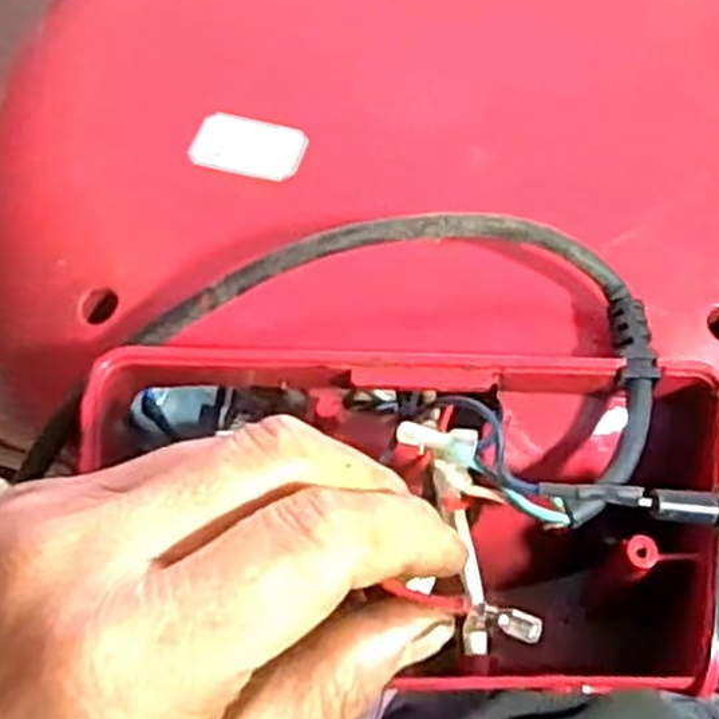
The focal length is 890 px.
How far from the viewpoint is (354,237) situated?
261 mm

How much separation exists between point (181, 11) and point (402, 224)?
0.156 metres

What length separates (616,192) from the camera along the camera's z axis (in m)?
0.303

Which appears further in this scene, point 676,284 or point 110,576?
point 676,284

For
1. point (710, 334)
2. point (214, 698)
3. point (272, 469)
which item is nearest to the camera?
point (214, 698)

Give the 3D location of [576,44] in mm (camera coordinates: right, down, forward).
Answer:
(90, -133, 352)

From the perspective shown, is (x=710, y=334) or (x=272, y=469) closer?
(x=272, y=469)

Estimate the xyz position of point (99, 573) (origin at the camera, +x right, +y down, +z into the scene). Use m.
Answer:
(-0.047, 0.038, 0.183)

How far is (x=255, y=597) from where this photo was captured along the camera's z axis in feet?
0.577

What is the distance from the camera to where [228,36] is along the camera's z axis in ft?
1.130

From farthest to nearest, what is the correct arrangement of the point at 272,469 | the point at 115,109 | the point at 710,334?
the point at 115,109 > the point at 710,334 > the point at 272,469

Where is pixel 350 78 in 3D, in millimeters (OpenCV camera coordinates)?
(-4, -108, 334)

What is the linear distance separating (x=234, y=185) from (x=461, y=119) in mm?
86

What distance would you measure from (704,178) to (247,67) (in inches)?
6.97

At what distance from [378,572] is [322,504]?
1.8 centimetres

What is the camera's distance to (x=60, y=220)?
0.992 ft

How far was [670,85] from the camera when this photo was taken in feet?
1.102

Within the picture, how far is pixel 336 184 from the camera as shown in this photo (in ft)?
0.999

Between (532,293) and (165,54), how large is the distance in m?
0.167

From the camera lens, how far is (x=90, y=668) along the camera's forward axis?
16.8cm

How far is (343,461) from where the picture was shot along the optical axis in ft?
0.681

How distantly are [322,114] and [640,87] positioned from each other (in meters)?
0.129

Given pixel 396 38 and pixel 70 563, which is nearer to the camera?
pixel 70 563
